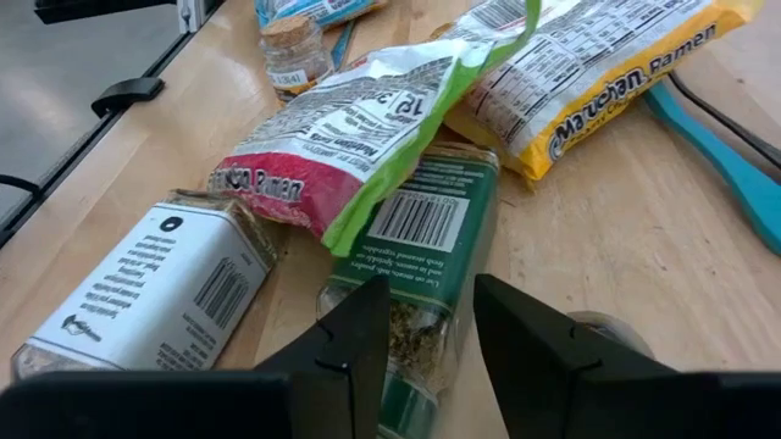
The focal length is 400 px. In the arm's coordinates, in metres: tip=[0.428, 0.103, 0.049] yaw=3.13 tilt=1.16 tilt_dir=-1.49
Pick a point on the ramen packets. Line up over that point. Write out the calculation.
Ramen packets: at (342, 134)
Going straight down, the gripper lands at: (433, 298)
Gap right in the picture ≈ -0.023 m
Gap up in the picture ≈ 0.048 m
Picture right, in the arm's axes = (cos(yaw), sin(yaw)) = (cos(3.13), sin(3.13)) = (-1.000, 0.012)
Picture up, in the arm's axes = (-sin(yaw), cos(yaw)) = (-0.012, -1.000)
Move = gap right × picture right + gap up × picture up = -0.023 × (-1.000, 0.012) + 0.048 × (-0.012, -1.000) = (0.022, -0.048) m
Goal = tip + move = (0.428, 0.103) + (0.022, -0.048) = (0.450, 0.055) m
Length of the move = √(0.022² + (-0.048)²) = 0.053 m
Already lined up (within 0.02 m)? 0.053 ≥ 0.02, so no
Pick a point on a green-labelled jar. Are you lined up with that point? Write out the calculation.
Green-labelled jar: at (420, 249)
Going straight down, the gripper lands at: (433, 298)
Gap right in the picture ≈ -0.002 m
Gap up in the picture ≈ 0.018 m
Picture right, in the arm's axes = (cos(yaw), sin(yaw)) = (cos(3.13), sin(3.13)) = (-1.000, 0.012)
Picture up, in the arm's axes = (-sin(yaw), cos(yaw)) = (-0.012, -1.000)
Move = gap right × picture right + gap up × picture up = -0.002 × (-1.000, 0.012) + 0.018 × (-0.012, -1.000) = (0.002, -0.018) m
Goal = tip + move = (0.428, 0.103) + (0.002, -0.018) = (0.430, 0.085) m
Length of the move = √(0.002² + (-0.018)²) = 0.018 m
Lined up (within 0.02 m)? 0.018 < 0.02, so yes
